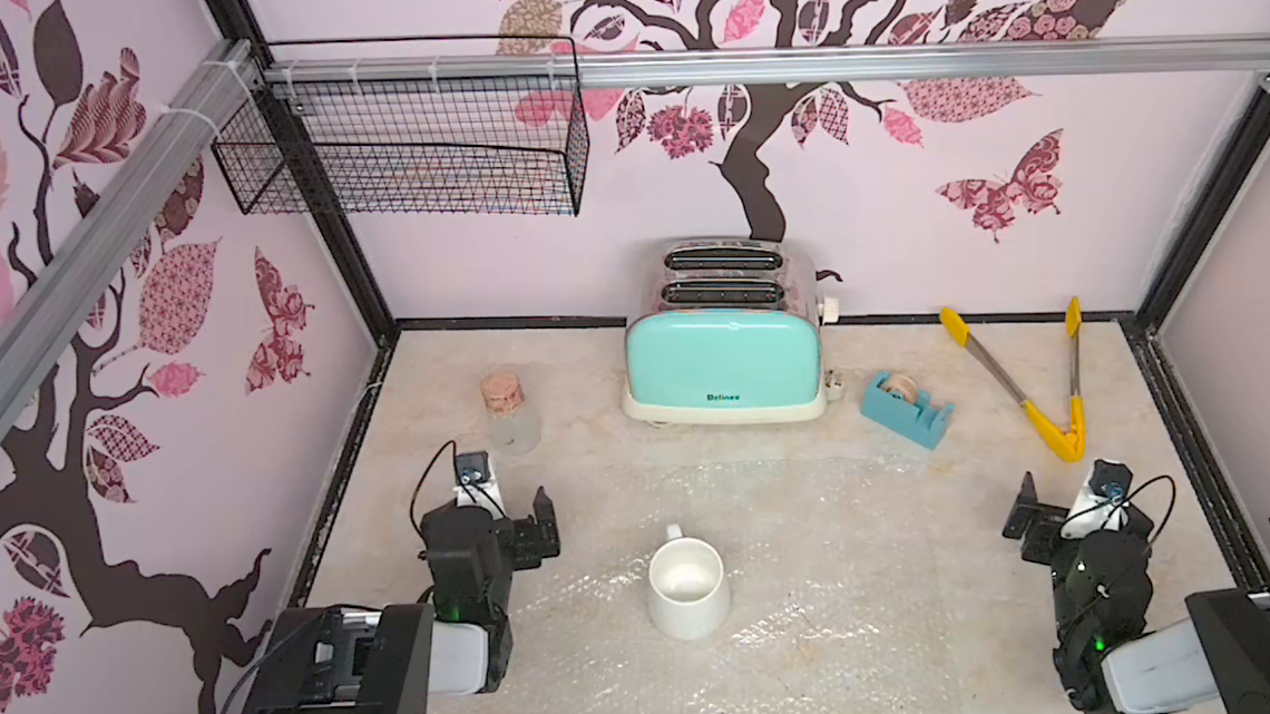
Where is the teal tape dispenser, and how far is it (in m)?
(896, 403), 1.072 m
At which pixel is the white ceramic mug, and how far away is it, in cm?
(687, 597), 85.7 cm
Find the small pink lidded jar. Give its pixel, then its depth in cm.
(515, 432), 107.7 cm
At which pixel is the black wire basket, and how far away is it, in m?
(382, 113), 0.938 m
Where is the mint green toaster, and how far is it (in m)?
(729, 329), 0.983 m
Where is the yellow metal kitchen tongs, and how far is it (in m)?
(1071, 441), 1.060 m
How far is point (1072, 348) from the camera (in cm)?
118.1
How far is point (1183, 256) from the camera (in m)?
1.16
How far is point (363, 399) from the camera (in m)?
1.21
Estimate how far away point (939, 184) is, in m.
1.12
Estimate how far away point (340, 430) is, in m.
1.17
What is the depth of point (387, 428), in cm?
111.0
